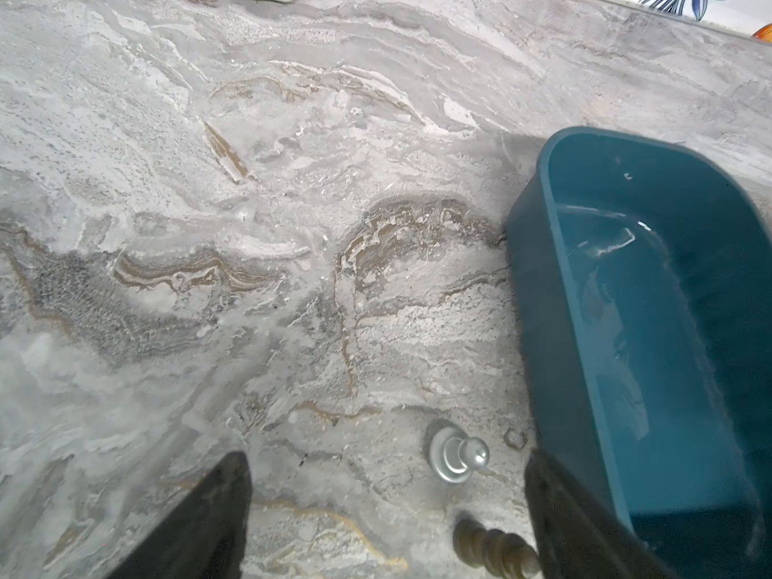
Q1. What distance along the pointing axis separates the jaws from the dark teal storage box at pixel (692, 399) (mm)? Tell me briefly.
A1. 124 mm along the approach axis.

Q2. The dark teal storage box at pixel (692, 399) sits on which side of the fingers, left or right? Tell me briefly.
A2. right

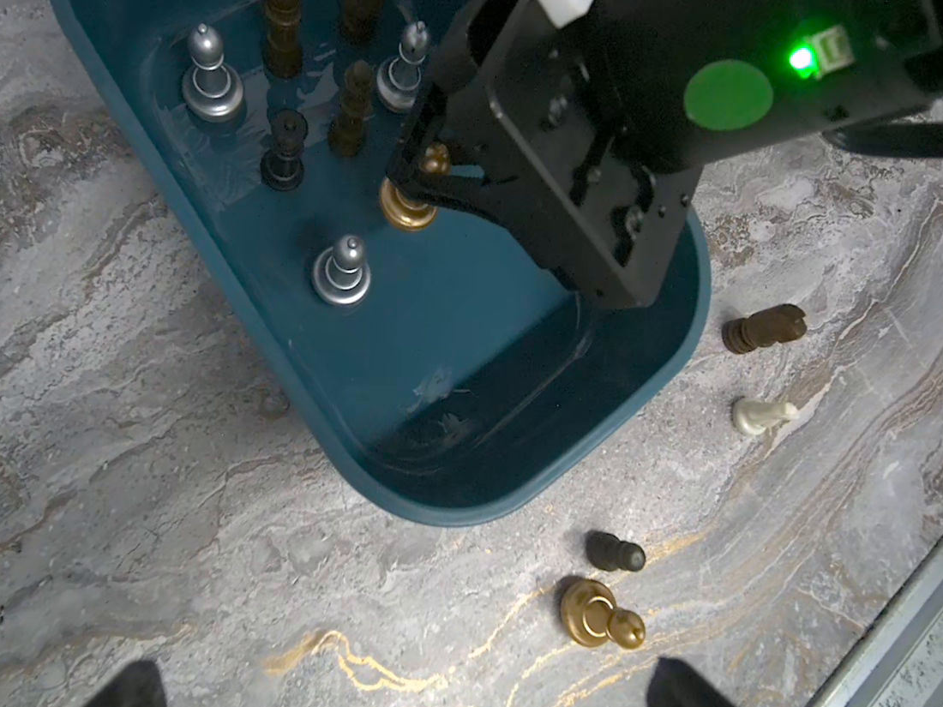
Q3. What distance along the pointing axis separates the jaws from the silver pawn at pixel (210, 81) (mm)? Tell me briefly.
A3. 197 mm along the approach axis.

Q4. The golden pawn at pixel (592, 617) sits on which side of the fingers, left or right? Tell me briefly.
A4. right

